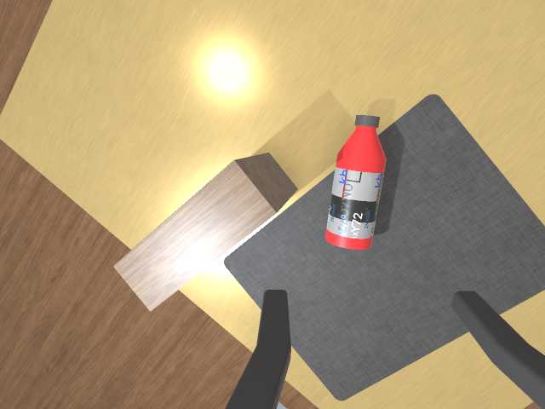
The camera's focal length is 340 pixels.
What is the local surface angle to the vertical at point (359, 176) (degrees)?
90°.
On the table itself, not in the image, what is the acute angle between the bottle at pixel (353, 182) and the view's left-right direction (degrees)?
84°.
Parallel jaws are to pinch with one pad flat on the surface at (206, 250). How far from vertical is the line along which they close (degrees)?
0°.
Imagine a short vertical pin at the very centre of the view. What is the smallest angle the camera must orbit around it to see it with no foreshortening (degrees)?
73°.
